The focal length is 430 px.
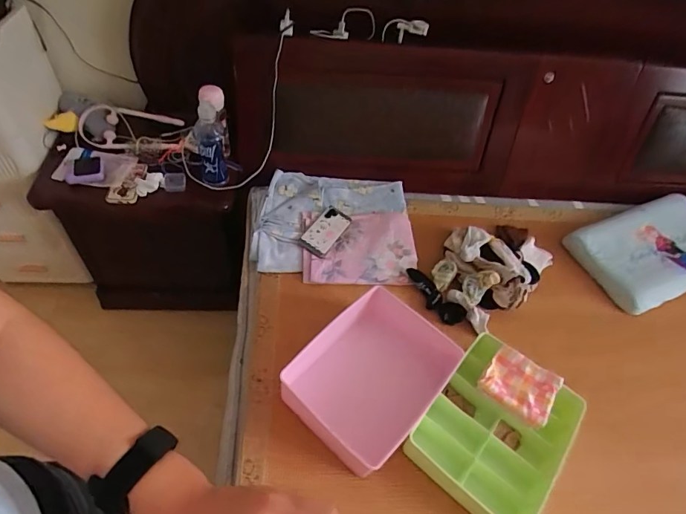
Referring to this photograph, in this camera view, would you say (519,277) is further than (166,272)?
No

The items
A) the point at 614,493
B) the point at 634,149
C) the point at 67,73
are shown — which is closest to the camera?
the point at 614,493

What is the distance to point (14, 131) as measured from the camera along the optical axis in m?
1.047

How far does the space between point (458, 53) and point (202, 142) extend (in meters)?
0.675

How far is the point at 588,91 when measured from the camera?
3.879 ft

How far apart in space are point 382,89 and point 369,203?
0.993 feet

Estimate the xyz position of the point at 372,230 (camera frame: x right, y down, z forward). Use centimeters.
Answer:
(7.6, -6.9, 113.5)

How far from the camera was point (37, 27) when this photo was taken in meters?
1.082

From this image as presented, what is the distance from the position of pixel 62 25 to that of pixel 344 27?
72.8 cm

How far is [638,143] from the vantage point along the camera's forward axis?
1307mm

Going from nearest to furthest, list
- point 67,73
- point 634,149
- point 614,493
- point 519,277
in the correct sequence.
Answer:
point 614,493
point 519,277
point 67,73
point 634,149

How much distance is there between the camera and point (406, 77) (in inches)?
42.57

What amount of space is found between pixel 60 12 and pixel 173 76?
41.5 centimetres

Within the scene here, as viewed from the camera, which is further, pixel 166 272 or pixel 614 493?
pixel 166 272

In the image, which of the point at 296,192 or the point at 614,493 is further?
the point at 296,192

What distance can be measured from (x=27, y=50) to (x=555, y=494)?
1.588 m

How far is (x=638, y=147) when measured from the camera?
1.323m

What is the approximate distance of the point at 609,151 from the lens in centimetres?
135.3

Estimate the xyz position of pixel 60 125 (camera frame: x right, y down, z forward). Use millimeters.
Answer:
(-777, -362, 1133)

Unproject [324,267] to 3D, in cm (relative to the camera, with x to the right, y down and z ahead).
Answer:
(-4.8, 2.7, 106.6)

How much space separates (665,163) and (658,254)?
31.0cm

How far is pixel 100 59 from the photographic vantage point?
1.105 meters

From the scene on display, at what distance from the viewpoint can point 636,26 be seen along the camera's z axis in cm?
123.0
